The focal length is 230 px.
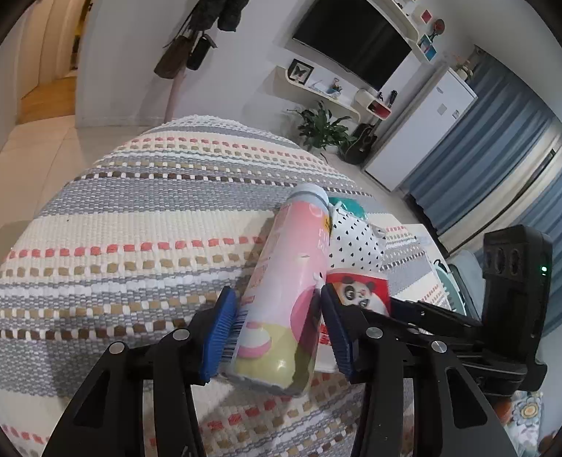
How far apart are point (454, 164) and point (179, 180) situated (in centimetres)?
301.8

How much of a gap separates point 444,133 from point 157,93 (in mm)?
2762

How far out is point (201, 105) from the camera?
1441 millimetres

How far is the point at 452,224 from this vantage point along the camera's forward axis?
2.171 metres

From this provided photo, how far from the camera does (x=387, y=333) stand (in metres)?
0.073

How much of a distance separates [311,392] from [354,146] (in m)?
2.590

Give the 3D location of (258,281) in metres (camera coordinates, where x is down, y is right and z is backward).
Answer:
(0.030, -0.013, -0.125)

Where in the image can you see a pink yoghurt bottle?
(280, 278)

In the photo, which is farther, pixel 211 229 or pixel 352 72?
pixel 352 72

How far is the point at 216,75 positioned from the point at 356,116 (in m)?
1.443

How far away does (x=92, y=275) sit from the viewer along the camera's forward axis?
110 millimetres

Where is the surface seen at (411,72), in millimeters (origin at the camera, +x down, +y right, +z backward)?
(-1733, 1442, -1738)

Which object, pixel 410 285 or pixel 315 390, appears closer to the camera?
pixel 315 390

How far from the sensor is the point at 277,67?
1.397 meters

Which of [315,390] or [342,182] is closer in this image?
[315,390]

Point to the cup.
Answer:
(357,289)

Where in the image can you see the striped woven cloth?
(133, 220)

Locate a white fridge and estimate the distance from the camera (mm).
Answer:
[422, 135], 2010 mm

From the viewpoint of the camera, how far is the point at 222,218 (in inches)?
7.76

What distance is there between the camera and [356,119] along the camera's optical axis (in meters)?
2.095

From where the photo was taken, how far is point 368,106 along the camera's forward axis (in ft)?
6.083
